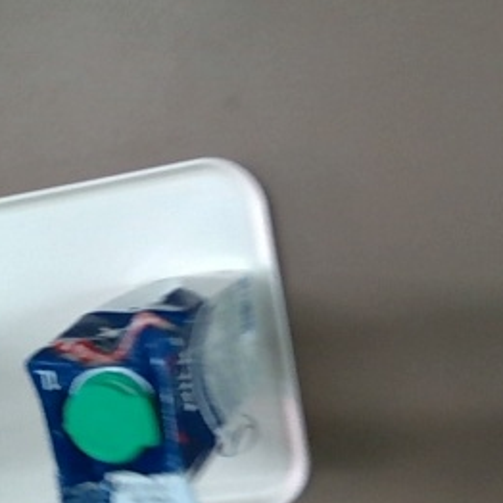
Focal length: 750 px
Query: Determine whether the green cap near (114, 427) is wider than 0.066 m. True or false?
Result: False
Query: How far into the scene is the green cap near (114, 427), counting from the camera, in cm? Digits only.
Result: 27.7
